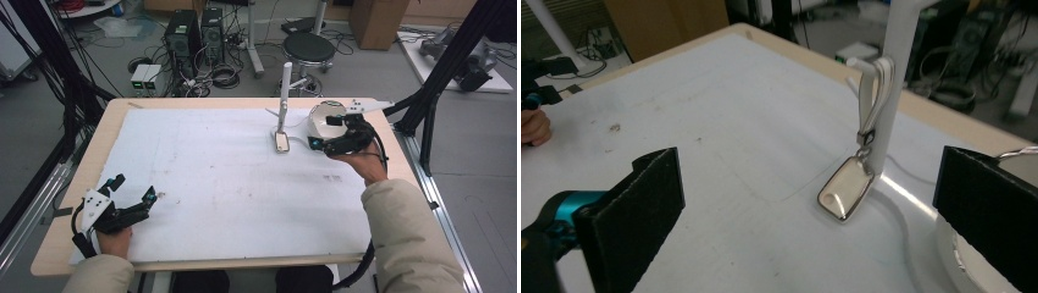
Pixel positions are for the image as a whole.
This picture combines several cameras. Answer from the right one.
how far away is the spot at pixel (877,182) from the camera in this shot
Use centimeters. 29.0 cm
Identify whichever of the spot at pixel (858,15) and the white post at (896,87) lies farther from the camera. the spot at pixel (858,15)
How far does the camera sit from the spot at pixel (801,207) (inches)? 11.4 in
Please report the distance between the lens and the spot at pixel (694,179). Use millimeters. 333 mm
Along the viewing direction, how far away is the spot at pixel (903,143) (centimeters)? 33.3 cm
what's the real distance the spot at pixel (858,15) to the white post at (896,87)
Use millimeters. 2557 mm
